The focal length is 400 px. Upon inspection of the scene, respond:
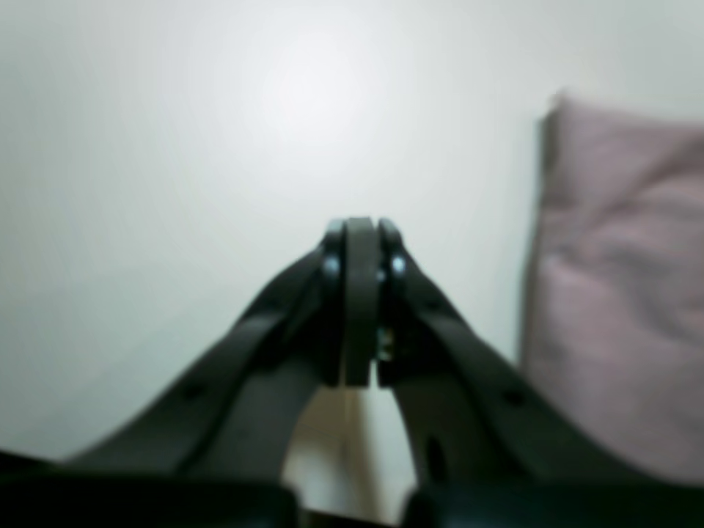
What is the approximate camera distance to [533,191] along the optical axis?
16.0cm

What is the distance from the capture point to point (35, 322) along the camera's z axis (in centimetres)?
13.8

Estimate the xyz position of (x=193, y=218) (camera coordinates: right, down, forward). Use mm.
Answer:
(-58, -17, 146)

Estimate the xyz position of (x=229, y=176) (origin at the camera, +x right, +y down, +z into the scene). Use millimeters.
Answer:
(-46, -33, 150)

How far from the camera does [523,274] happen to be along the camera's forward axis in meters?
0.15

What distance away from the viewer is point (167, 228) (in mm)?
145

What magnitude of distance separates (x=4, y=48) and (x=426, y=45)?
16.4 centimetres

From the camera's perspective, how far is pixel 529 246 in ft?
0.51

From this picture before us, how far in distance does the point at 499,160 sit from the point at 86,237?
0.16 m

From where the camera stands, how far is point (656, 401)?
0.16 metres

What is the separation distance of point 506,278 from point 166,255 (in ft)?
0.42

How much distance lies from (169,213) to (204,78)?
54 mm

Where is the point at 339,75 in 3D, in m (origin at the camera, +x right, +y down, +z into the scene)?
(-0.005, -0.075, 0.159)

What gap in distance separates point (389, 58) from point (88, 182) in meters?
0.12

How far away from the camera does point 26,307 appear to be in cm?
13.8

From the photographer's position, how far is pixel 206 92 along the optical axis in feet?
0.50

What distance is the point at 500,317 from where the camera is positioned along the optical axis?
15.3 centimetres

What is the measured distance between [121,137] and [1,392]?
0.323 ft
